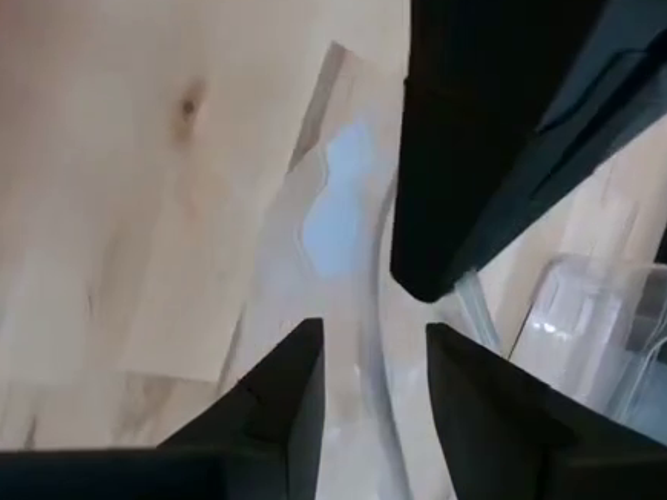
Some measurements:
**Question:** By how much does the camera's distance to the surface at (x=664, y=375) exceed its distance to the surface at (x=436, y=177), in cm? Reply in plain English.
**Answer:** Estimated 30.7 cm.

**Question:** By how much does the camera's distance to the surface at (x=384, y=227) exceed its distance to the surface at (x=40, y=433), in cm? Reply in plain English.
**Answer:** Estimated 7.0 cm.

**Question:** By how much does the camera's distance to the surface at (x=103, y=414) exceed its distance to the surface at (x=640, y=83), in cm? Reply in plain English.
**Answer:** Estimated 13.2 cm.

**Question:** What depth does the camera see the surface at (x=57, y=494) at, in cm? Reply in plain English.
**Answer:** That's 3.5 cm.

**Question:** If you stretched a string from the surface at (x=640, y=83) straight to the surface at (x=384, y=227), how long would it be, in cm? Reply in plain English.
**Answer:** Roughly 19.2 cm in a straight line.

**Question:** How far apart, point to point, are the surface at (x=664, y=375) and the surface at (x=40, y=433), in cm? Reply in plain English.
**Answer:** I get 42.5 cm.

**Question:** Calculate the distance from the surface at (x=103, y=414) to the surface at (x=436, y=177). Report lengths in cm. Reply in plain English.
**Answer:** Looks like 18.1 cm.

